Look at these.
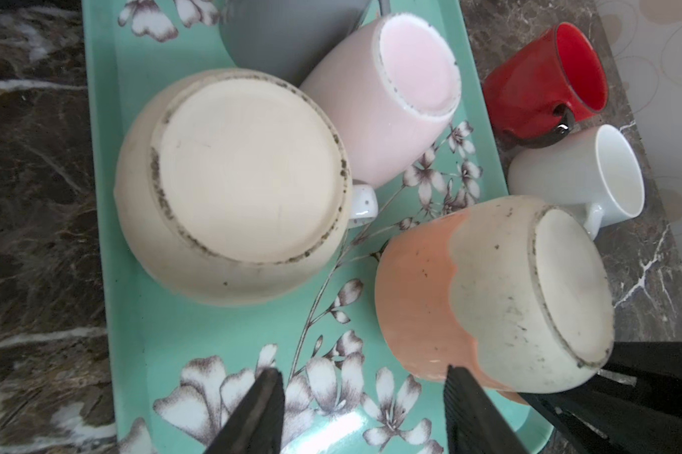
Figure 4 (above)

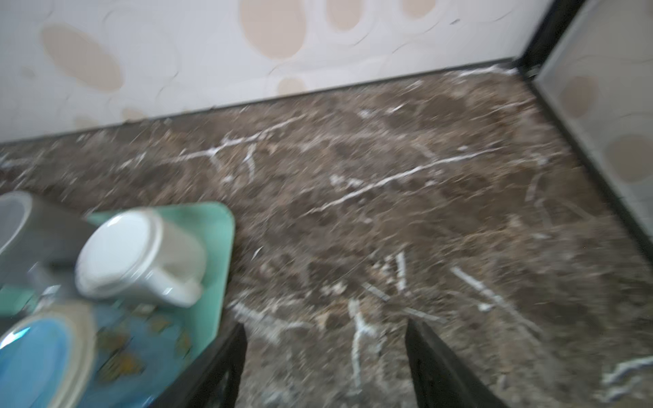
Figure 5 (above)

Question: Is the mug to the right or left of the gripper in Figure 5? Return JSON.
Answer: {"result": "left"}

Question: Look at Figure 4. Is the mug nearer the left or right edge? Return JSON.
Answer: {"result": "right"}

